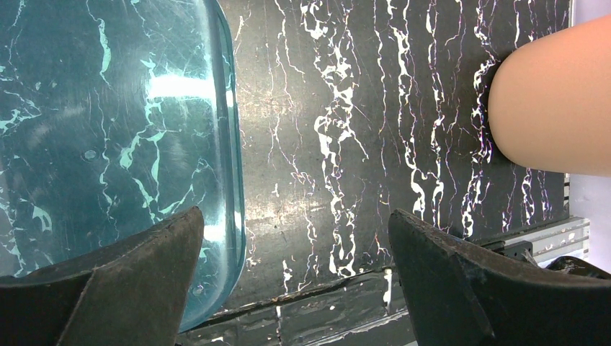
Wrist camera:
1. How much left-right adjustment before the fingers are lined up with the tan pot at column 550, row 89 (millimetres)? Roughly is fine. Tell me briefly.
Roughly 334 millimeters right for the tan pot.
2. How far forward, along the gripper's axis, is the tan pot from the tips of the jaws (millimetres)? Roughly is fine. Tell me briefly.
Approx. 266 millimeters.
